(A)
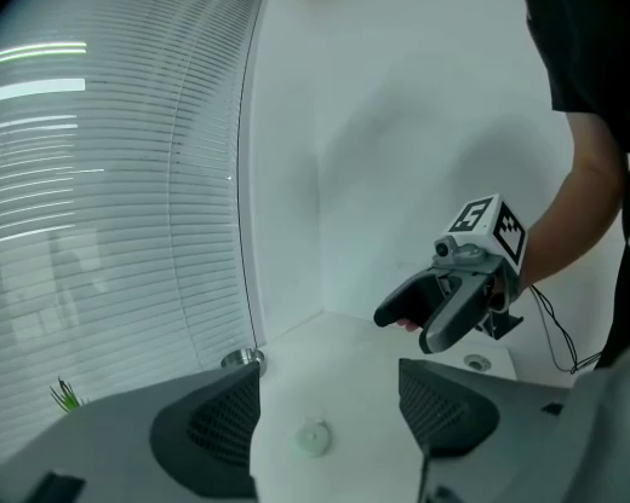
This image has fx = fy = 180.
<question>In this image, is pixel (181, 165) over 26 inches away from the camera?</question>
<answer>No</answer>
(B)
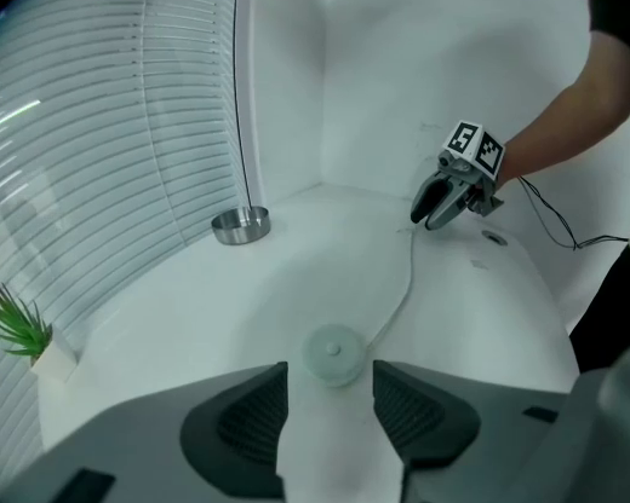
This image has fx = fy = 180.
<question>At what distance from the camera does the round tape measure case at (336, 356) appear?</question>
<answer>5.6 inches</answer>
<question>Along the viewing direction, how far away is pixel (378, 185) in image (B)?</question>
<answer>20.2 inches</answer>
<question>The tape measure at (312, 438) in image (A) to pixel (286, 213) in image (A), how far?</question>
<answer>21.0 inches</answer>
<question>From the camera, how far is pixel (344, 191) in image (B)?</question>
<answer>20.7 inches</answer>
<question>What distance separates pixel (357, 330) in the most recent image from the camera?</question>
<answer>6.4 inches</answer>
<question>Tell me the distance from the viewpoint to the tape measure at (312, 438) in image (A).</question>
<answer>7.5 inches</answer>
